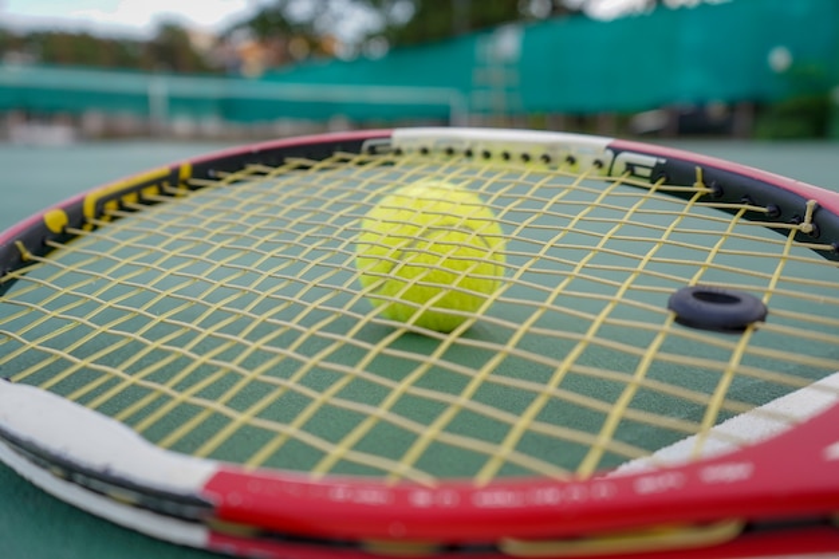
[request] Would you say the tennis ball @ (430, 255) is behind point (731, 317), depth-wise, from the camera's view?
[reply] yep
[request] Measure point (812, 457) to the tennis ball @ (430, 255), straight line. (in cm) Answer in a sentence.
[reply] Taking depth into account, point (812, 457) and the tennis ball @ (430, 255) are 21.1 cm apart.
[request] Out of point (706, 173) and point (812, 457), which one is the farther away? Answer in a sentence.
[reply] Between point (706, 173) and point (812, 457), the one lying at greater depth is point (706, 173).
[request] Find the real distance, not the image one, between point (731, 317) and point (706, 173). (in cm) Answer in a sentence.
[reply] The direct distance between point (731, 317) and point (706, 173) works out to 10.4 cm.
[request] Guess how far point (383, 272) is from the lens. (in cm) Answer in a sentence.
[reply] Seen from the camera, point (383, 272) lies at a depth of 51.8 cm.
